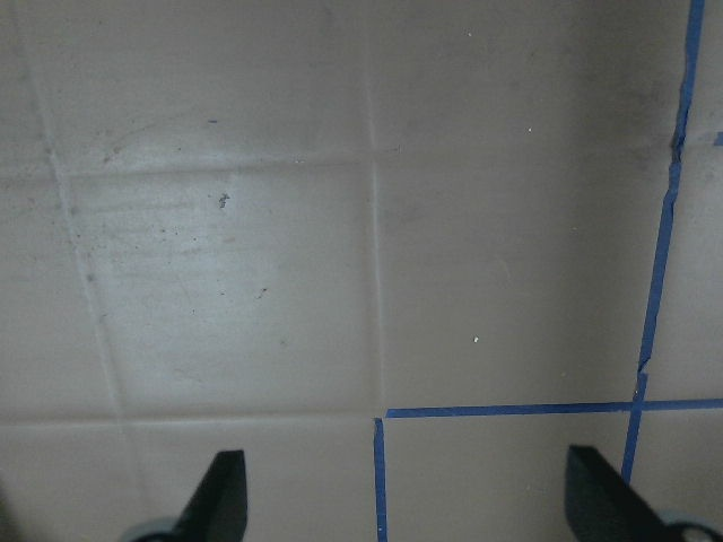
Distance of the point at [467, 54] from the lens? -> Approximately 0.379m.
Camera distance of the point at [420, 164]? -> Approximately 0.409m.
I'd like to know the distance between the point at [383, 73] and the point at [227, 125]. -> Approximately 0.126m.
